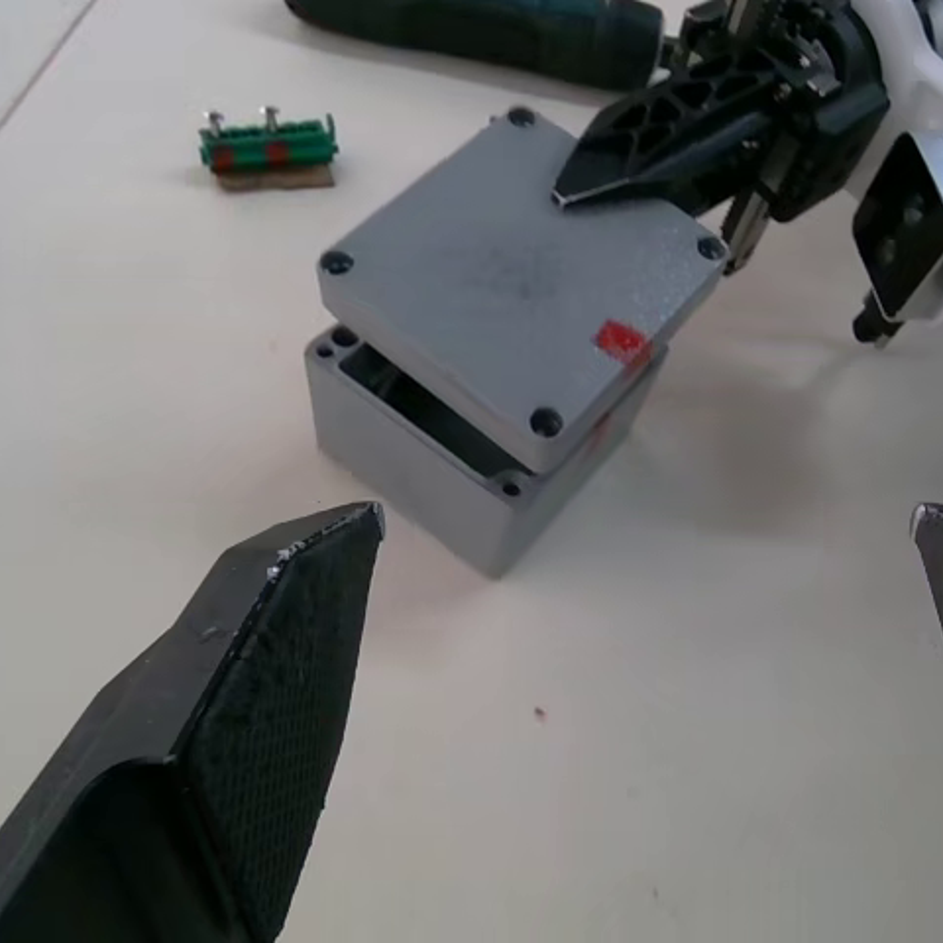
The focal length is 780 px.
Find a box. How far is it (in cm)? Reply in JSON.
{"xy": [460, 468], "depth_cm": 18.1}
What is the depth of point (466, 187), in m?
0.189
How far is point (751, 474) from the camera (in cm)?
25.6
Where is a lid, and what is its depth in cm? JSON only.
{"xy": [511, 285], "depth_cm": 17.8}
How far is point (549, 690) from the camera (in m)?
0.204
